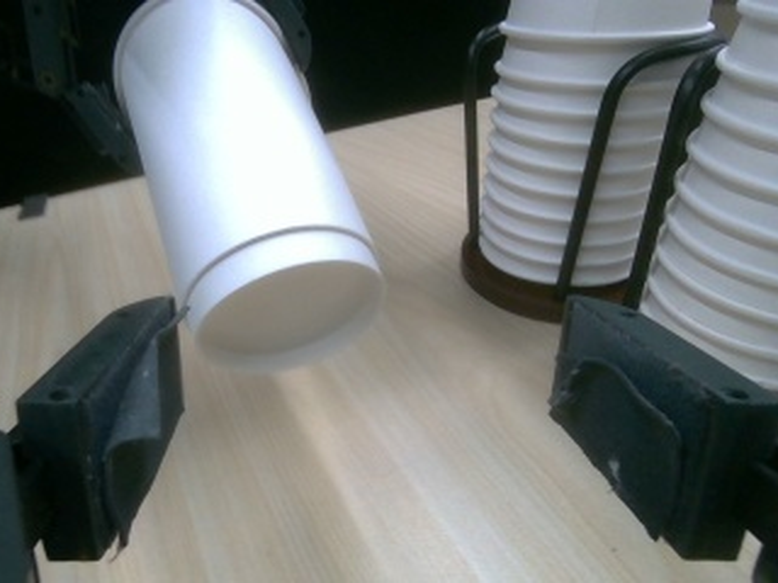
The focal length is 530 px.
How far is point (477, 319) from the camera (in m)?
0.277
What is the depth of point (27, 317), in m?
0.320
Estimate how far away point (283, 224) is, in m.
0.131
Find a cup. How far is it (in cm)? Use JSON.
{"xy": [251, 183], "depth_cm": 13.8}
